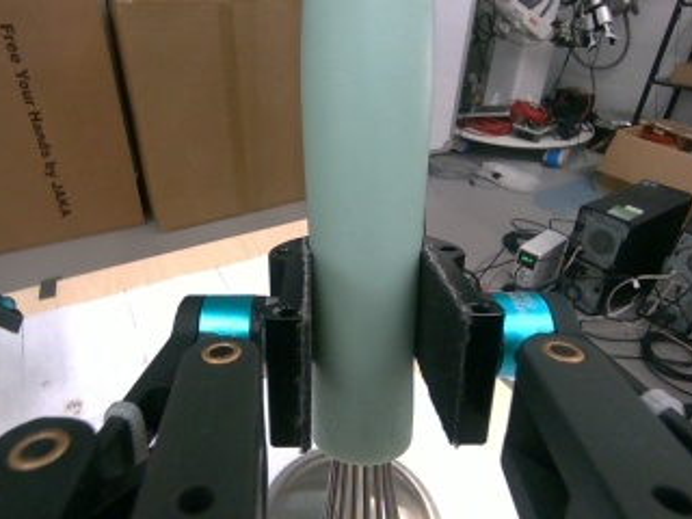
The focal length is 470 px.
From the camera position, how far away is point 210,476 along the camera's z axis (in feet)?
0.154

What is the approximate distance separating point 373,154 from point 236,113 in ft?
6.317

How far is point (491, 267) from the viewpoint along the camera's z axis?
5.974 ft

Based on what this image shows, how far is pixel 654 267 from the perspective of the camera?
1604mm

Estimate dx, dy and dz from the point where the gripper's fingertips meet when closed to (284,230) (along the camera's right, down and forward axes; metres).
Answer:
(-0.106, -0.058, 0.676)

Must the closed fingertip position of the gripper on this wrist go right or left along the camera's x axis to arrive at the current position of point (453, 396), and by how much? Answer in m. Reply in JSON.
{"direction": "right", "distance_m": 0.018}

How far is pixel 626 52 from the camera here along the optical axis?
2643mm

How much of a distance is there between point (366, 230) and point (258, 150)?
2.004 metres

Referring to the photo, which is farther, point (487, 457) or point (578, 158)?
point (578, 158)

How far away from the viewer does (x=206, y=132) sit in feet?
6.043

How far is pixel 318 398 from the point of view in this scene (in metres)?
0.106

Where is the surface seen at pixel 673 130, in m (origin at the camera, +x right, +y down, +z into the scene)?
(1.590, -0.628, 2.396)

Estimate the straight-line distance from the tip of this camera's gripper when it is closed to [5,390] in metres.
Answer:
0.516

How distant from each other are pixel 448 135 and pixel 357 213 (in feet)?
8.925

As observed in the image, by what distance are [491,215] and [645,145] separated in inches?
30.67

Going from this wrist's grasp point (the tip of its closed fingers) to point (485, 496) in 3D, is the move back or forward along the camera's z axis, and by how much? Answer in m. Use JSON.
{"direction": "forward", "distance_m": 0.290}

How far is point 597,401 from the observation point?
0.200ft

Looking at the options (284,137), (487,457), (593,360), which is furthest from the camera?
(284,137)

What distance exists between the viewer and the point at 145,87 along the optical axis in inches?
64.73

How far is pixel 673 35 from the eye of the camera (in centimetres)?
252.4

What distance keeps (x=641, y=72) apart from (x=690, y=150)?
58.6cm

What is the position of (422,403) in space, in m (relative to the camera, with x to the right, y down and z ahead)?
(0.076, 0.145, 0.479)

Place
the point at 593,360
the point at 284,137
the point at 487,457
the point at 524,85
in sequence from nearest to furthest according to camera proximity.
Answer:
the point at 593,360 → the point at 487,457 → the point at 284,137 → the point at 524,85

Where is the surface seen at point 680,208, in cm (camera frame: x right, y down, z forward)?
(103.4, -15.8, 152.8)

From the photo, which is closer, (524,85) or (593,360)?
(593,360)

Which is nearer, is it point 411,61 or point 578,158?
point 411,61

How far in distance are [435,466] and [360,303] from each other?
14.94 inches
